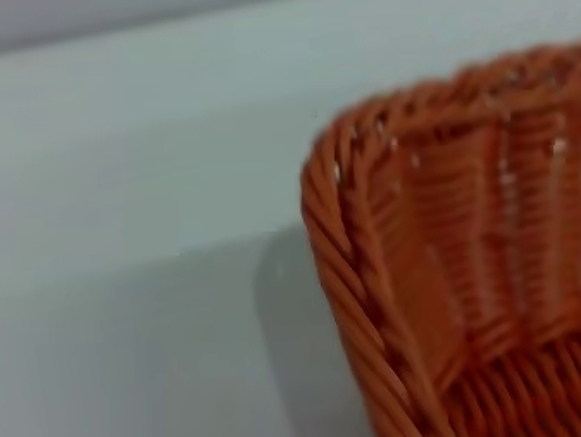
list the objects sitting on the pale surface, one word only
Basket
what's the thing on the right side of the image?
It's an orange woven basket.
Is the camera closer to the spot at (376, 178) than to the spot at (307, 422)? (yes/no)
Yes.
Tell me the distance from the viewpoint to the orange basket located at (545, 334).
It's roughly 330 mm from the lens.
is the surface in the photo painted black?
No, the surface is white or pale grey.
